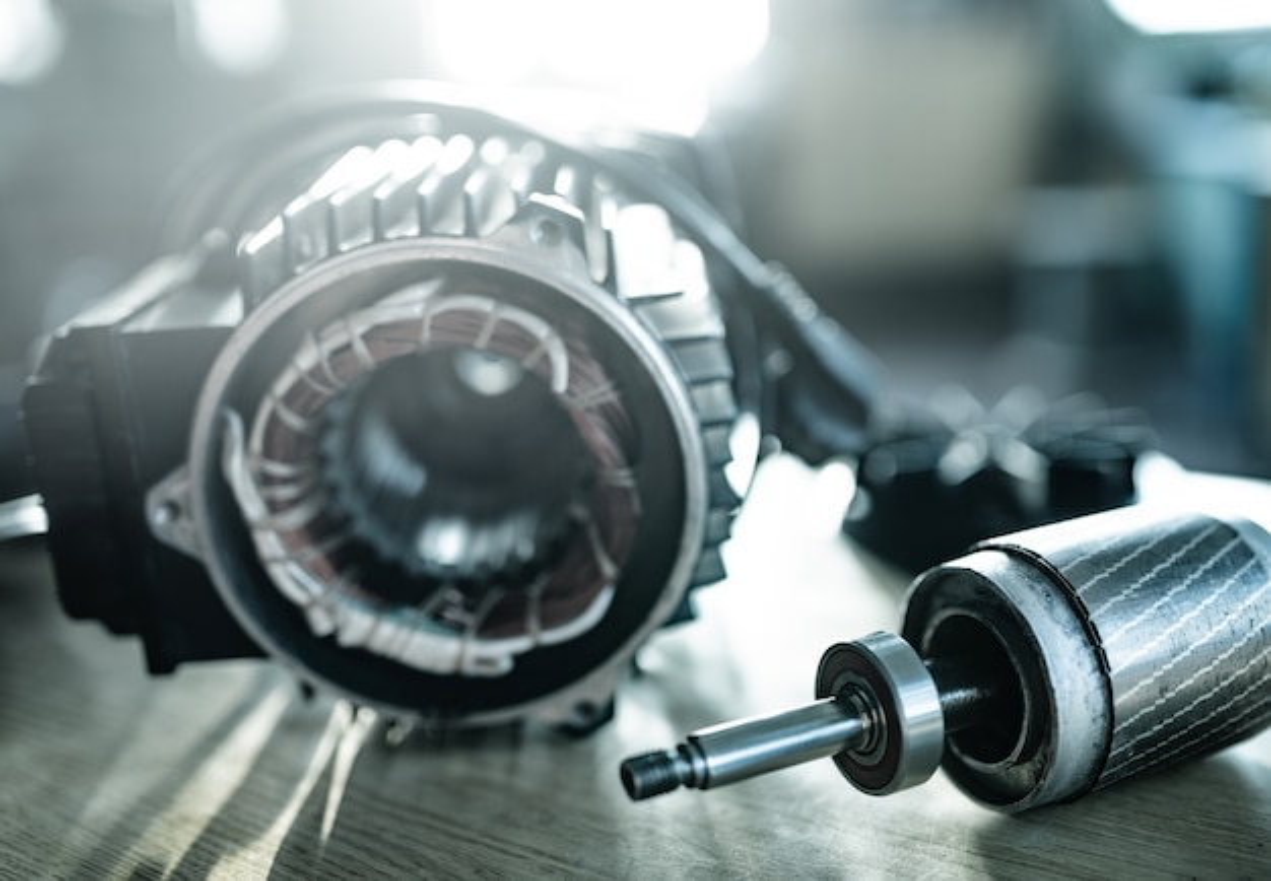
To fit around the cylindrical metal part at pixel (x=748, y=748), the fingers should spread 12 millimetres.
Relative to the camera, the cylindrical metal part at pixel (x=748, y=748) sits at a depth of 387 millimetres.
